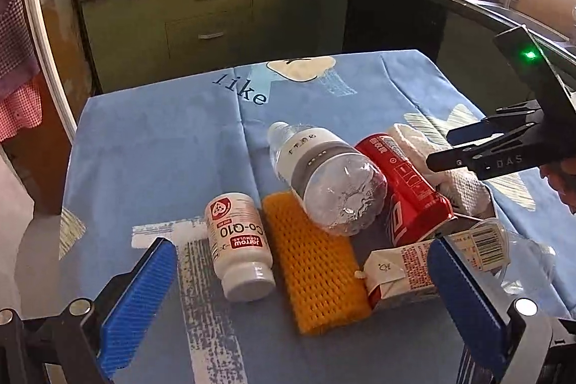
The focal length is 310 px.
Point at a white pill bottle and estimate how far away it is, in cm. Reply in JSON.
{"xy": [240, 253], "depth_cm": 21.7}
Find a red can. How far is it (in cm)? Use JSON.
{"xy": [417, 210], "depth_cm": 22.8}
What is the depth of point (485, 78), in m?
0.90
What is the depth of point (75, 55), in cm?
101.3
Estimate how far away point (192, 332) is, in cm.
20.6
